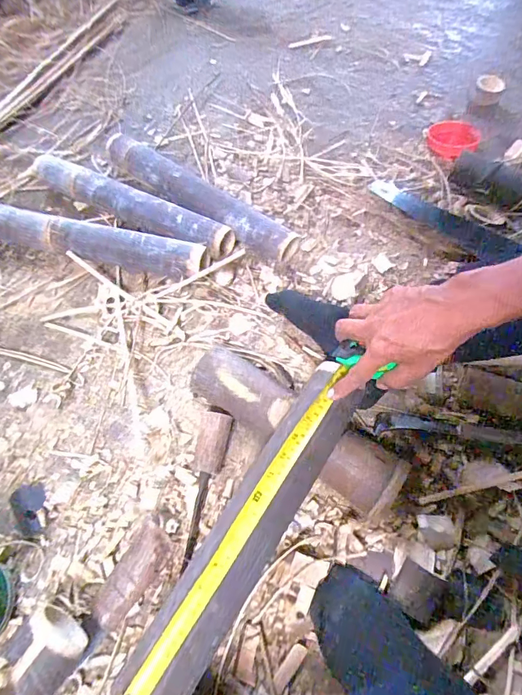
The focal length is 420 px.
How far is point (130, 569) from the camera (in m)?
0.473
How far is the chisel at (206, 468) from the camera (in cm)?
53.9
